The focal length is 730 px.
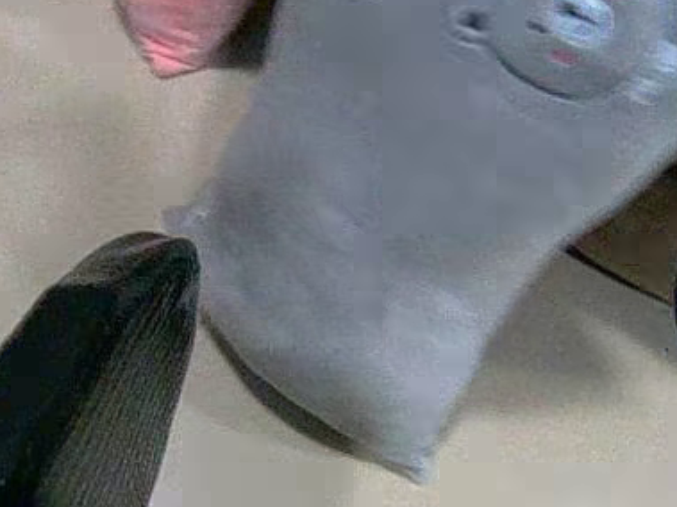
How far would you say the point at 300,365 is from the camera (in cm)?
44.7

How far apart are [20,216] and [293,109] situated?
286 mm

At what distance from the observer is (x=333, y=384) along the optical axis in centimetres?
44.5

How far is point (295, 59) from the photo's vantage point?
37.1 cm

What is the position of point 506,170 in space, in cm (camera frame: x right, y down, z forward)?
(7.8, -3.9, 33.0)

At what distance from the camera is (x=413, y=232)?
367 millimetres

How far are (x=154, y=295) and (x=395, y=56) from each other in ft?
0.875

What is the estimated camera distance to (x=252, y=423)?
0.510 metres

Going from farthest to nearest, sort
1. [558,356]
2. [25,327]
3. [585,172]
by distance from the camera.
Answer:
1. [558,356]
2. [585,172]
3. [25,327]

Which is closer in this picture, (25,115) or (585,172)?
(585,172)

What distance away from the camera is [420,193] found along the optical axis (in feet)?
1.156

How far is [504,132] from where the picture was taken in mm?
319

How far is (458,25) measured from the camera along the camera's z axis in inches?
12.13

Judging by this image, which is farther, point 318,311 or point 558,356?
point 558,356

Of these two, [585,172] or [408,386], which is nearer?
[585,172]

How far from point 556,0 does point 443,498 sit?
35.6cm

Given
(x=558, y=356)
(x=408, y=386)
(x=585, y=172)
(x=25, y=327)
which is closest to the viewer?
(x=25, y=327)

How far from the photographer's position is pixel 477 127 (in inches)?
12.70

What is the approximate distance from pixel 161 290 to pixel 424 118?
26.1 centimetres

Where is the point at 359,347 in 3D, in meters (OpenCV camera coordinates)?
(0.012, 0.053, 0.420)

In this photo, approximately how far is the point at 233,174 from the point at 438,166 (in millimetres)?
145

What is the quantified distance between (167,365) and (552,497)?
49.8 centimetres

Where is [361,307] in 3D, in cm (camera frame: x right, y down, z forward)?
(1.3, 2.9, 40.4)
